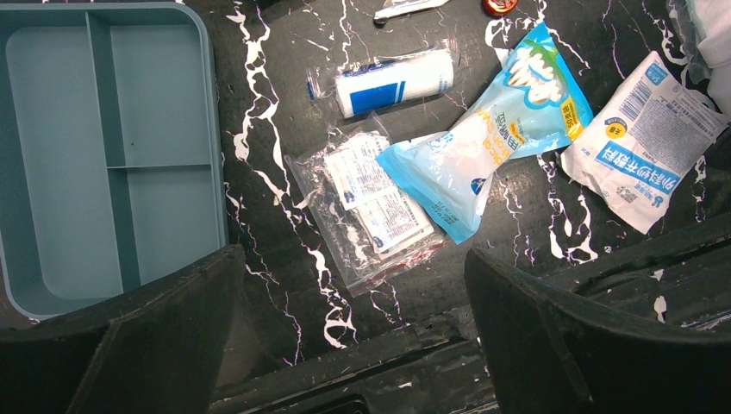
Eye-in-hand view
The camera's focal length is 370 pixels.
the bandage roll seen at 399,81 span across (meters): 0.027
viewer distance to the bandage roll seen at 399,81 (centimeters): 25.9
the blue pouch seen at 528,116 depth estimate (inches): 10.9
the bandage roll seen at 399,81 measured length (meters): 0.086
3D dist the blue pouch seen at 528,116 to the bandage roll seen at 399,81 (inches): 4.0
